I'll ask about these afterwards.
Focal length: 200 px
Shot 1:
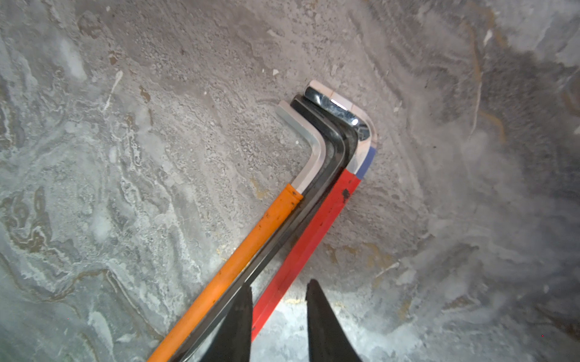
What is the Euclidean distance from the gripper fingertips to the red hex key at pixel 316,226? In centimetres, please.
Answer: 3.9 centimetres
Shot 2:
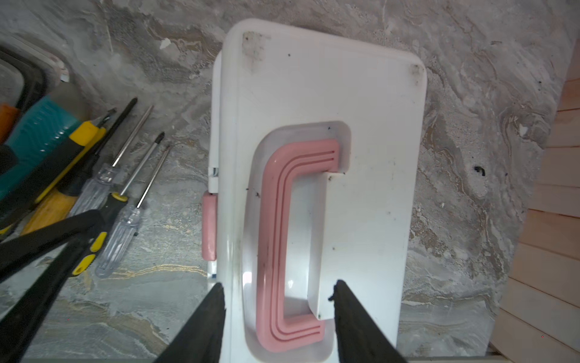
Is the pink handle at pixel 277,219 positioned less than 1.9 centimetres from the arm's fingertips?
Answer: no
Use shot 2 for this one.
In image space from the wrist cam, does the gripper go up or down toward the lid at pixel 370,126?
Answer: up
